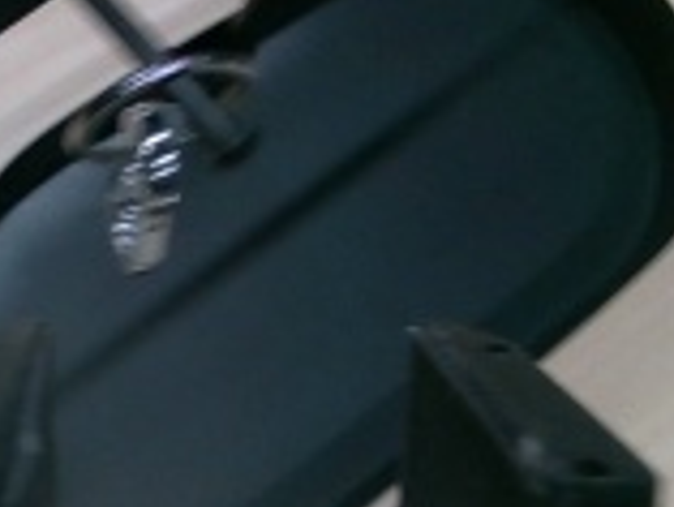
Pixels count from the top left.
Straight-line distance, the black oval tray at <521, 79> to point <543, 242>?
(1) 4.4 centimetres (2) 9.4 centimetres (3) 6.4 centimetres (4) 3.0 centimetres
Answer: (3)
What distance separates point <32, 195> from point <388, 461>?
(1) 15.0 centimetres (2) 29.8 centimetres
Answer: (1)
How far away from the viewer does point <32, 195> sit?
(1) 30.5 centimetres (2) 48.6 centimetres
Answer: (1)
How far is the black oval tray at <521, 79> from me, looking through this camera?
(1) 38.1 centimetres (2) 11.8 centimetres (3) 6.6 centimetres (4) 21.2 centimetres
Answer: (1)
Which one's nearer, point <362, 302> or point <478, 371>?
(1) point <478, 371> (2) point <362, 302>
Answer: (1)
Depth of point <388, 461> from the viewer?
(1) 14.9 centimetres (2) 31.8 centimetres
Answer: (2)
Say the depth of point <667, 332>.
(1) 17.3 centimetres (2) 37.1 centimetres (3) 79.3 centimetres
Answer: (2)
